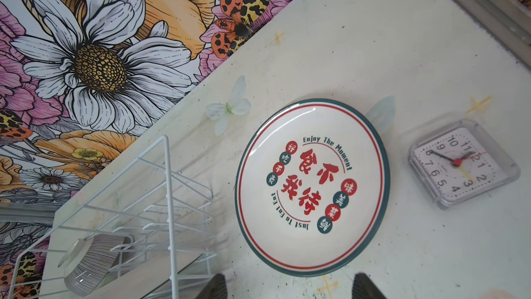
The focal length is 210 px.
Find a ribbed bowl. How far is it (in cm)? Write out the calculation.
Position in the image: (89, 273)
Opposite edges: (81, 250), (108, 272)
Apparent size = √((108 - 81)² + (272 - 250)²) = 35 px
Real size ≈ 6.2 cm
Distance = focal length · real size / apparent size = 210 · 6.2 / 35 = 37.2 cm
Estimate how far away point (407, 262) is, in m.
0.196
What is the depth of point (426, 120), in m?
0.218
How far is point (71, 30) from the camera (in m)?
0.339
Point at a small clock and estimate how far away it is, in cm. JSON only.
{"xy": [461, 164], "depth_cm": 17.6}
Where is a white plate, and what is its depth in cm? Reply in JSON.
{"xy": [306, 236], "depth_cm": 24.4}
